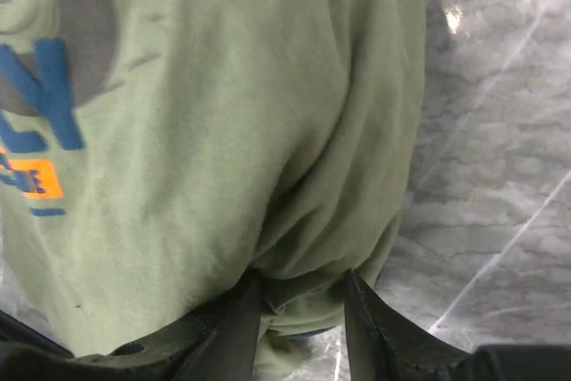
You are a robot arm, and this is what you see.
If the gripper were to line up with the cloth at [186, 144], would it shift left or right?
Going by the photo, left.
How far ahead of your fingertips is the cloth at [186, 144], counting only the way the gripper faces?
Around 0.005 meters to go.
